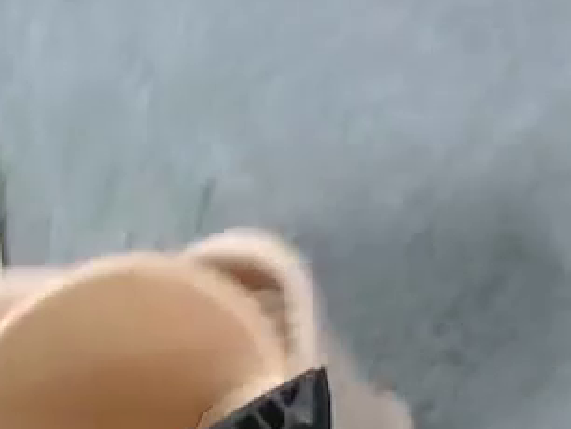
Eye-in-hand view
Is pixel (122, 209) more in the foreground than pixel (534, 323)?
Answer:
No.
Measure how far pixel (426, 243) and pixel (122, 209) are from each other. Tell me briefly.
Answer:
In the real scene, pixel (426, 243) and pixel (122, 209) are separated by 13.6 cm, point to point.
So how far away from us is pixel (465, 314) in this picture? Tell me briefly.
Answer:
In camera coordinates, pixel (465, 314) has a depth of 31.7 cm.
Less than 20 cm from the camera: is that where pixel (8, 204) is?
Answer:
No.
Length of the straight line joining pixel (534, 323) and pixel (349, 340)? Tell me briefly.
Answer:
From pixel (534, 323) to pixel (349, 340) it is 7.2 cm.
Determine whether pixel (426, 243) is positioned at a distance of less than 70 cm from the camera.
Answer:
Yes.
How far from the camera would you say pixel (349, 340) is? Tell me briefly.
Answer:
The camera sees pixel (349, 340) at a depth of 32.7 cm.
